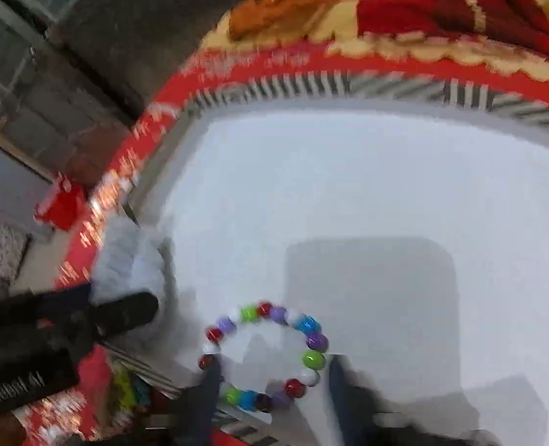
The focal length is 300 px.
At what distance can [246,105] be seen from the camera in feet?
0.848

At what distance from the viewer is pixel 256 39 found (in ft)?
1.193

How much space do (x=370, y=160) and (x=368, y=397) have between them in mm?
151

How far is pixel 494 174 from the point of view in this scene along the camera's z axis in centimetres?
15.4

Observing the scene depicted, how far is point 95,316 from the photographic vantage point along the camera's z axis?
11.6 cm

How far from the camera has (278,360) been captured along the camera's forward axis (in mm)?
149

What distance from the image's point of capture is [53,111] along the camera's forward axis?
1127 millimetres

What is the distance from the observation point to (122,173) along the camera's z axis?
31.5 centimetres

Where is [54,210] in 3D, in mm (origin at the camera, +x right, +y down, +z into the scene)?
(-1715, -200, 1921)

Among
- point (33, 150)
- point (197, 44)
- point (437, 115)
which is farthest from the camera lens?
point (33, 150)

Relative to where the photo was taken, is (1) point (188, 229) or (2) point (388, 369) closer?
(2) point (388, 369)

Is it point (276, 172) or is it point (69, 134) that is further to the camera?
point (69, 134)

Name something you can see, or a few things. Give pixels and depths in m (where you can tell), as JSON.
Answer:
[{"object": "pale grey furry scrunchie", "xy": [130, 258], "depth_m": 0.179}, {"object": "multicoloured bead bracelet", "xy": [313, 359]}]

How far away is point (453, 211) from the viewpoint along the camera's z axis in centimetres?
15.3

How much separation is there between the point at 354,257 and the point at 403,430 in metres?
0.107

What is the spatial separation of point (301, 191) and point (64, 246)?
252.6 centimetres

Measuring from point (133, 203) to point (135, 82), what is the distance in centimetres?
93.4

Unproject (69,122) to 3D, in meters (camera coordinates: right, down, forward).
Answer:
(-0.988, -0.558, 1.187)
